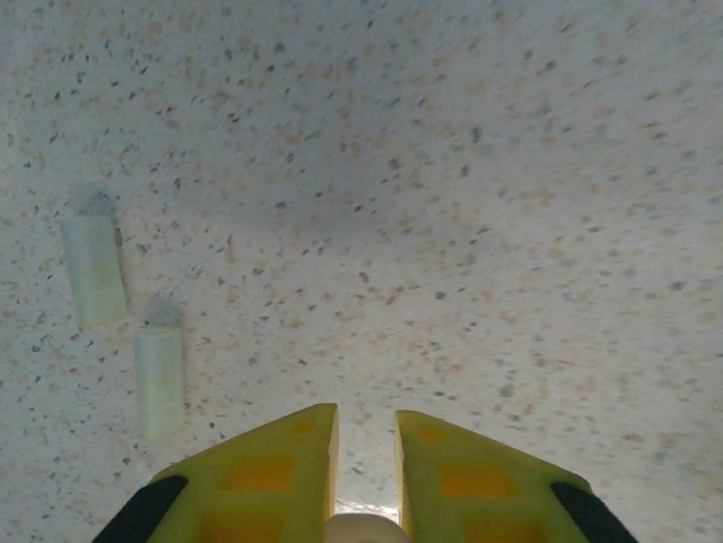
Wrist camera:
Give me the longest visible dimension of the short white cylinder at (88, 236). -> About 1.4 in, I think.
